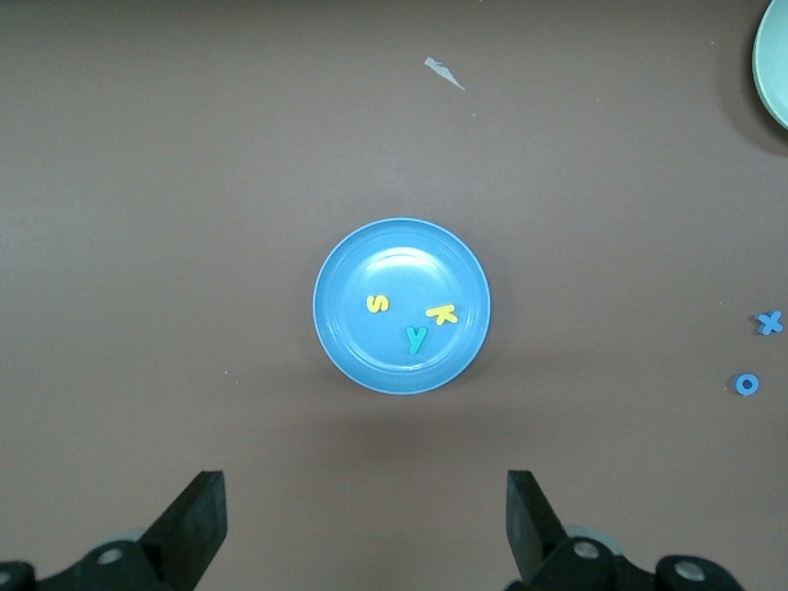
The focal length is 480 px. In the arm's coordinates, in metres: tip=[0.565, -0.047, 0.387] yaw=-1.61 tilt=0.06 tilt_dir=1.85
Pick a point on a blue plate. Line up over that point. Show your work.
Blue plate: pixel (400, 304)
Going straight down, the gripper lands at: (407, 319)
Gap right in the picture ≈ -0.008 m
Gap up in the picture ≈ 0.017 m
Picture right, in the arm's axes = (cos(yaw), sin(yaw)) = (cos(-1.61), sin(-1.61)) = (-0.039, -0.999)
Picture up, in the arm's axes = (-sin(yaw), cos(yaw)) = (0.999, -0.039)
Move = gap right × picture right + gap up × picture up = -0.008 × (-0.039, -0.999) + 0.017 × (0.999, -0.039) = (0.017, 0.007) m
New position = tip + move = (0.565, -0.047) + (0.017, 0.007) = (0.582, -0.040) m
Distance to move = √(0.017² + 0.007²) = 0.018 m
Lined up before moving (within 0.02 m)? 0.018 < 0.02, so yes
